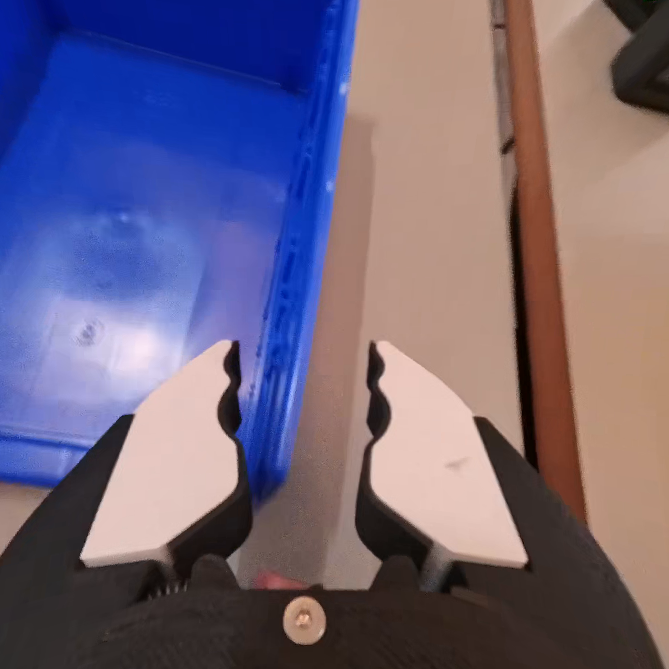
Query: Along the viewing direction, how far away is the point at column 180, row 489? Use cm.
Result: 6.8
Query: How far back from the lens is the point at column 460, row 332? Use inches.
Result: 9.5
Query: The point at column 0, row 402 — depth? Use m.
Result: 0.164
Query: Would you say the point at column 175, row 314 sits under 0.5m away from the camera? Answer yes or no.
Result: Yes
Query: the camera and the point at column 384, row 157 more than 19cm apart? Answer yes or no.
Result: Yes
